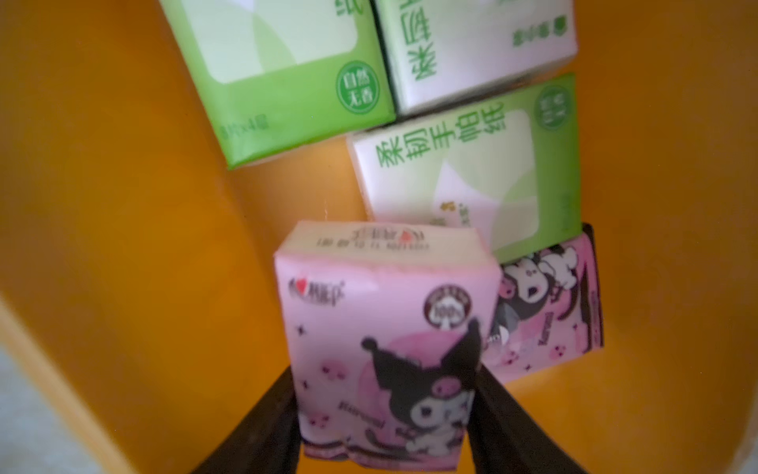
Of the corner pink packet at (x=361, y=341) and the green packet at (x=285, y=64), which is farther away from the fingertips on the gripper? green packet
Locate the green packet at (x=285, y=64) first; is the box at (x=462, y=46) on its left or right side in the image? right
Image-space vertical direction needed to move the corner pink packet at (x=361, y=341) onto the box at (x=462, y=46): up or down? up
